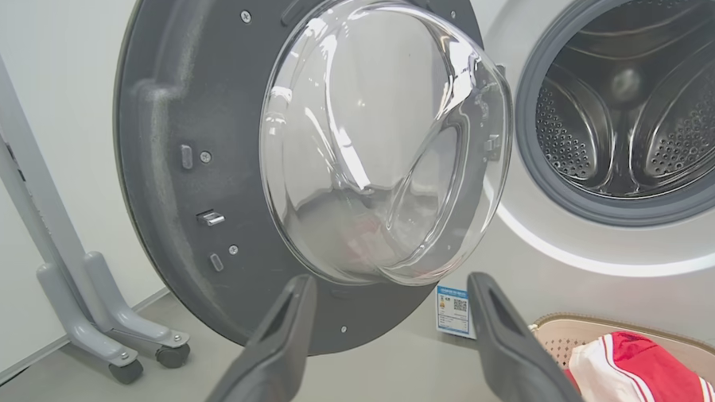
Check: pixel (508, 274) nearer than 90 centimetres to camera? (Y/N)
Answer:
Y
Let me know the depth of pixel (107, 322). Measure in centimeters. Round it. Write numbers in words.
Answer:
seventy-five centimetres
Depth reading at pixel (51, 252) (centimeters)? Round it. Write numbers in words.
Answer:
seventy-seven centimetres
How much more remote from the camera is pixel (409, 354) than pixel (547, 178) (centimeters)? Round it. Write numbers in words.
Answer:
ten centimetres
